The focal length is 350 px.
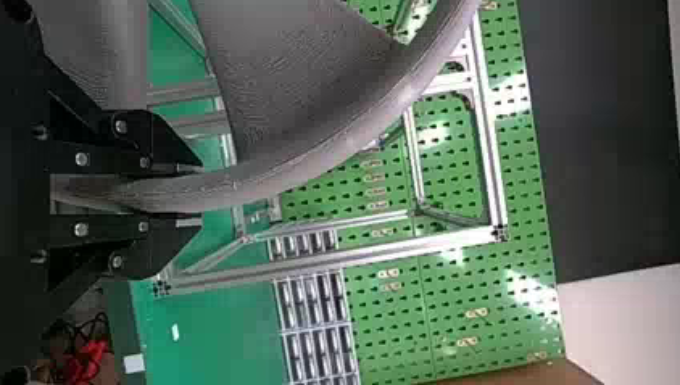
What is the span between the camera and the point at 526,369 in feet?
4.19

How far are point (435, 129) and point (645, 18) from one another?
3.160 ft

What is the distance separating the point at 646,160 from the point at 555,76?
0.50m

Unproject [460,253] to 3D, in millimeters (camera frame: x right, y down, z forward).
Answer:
(442, 226, 1275)

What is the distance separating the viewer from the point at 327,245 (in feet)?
3.61

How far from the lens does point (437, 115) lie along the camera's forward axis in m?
1.26

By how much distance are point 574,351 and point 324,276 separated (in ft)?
3.63

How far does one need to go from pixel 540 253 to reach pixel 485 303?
0.908ft

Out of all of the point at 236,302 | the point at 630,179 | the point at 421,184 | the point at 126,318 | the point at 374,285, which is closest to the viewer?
the point at 126,318

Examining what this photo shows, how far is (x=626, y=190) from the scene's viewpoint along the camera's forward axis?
1362mm

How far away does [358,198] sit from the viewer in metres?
1.26

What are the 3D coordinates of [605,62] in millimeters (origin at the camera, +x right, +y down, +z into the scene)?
(1037, -512, 1344)

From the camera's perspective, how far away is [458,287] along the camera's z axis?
127.7 cm

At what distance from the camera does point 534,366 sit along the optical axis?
1283mm

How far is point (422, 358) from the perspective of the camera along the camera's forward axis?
1277mm

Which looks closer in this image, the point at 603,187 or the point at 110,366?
the point at 110,366

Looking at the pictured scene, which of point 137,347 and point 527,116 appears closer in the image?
point 137,347

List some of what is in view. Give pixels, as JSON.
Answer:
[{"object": "wheel", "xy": [321, 150]}]
